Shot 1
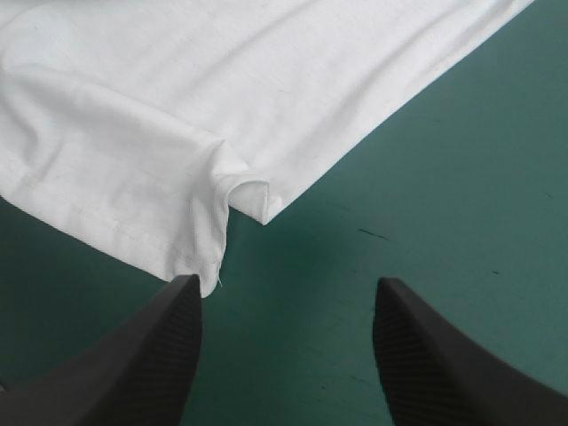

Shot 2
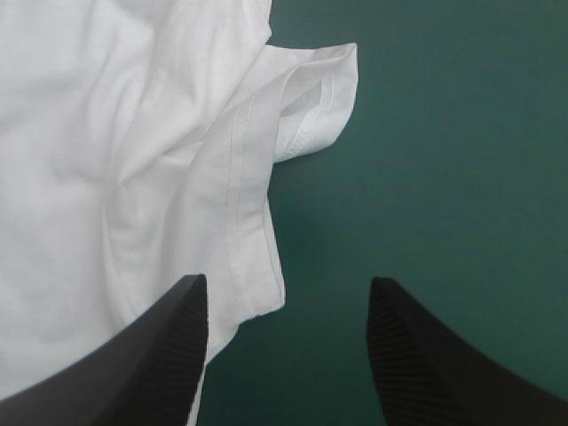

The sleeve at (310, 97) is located 14.8 centimeters from the end effector's fingertips.
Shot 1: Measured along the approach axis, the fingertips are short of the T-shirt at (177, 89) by 17.1 centimeters.
